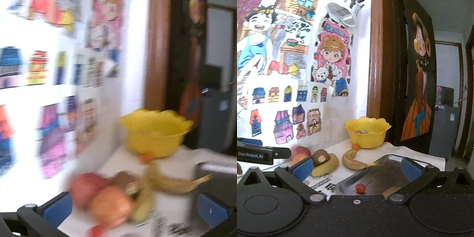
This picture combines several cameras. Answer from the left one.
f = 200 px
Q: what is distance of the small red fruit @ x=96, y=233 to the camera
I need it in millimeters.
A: 246
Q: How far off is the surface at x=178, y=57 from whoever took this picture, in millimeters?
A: 920
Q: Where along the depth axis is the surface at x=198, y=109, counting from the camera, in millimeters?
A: 1452
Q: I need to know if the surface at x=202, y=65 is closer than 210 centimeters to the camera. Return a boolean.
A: true
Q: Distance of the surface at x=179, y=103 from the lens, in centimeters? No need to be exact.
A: 103
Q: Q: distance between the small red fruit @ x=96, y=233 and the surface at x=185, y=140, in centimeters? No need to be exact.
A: 113
